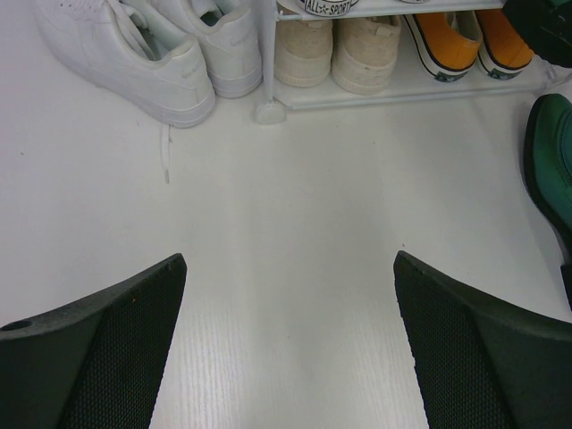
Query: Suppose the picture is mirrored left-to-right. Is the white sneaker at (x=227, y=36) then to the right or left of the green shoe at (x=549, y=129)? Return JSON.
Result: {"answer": "right"}
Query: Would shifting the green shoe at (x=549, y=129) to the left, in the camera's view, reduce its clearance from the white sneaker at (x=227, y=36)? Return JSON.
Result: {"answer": "yes"}
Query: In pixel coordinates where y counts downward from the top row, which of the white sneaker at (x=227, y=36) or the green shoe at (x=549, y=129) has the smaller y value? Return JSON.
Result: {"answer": "the white sneaker"}
